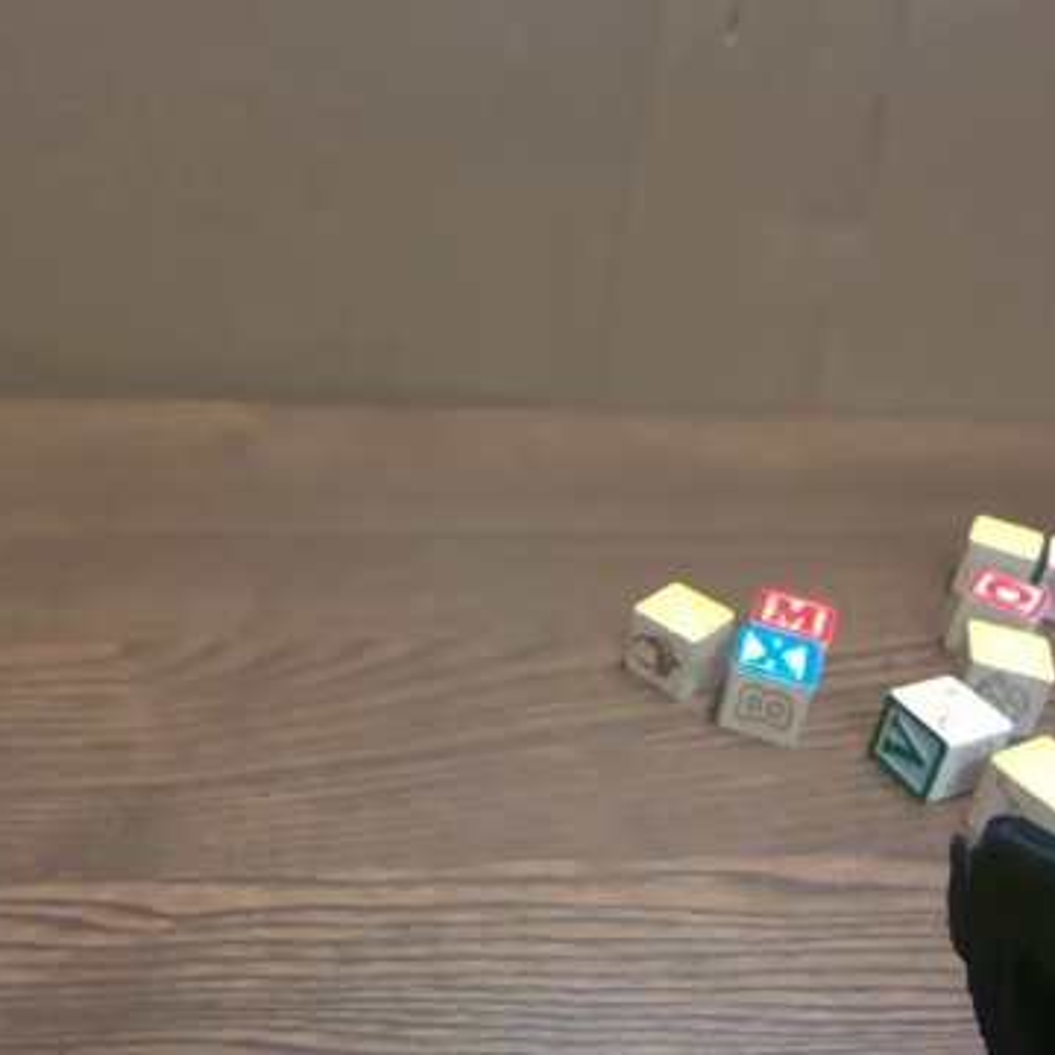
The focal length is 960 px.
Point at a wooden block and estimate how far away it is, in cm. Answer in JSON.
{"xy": [942, 731], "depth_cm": 32.6}
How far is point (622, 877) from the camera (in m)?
0.299
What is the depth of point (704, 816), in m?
0.322
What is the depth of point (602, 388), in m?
0.620
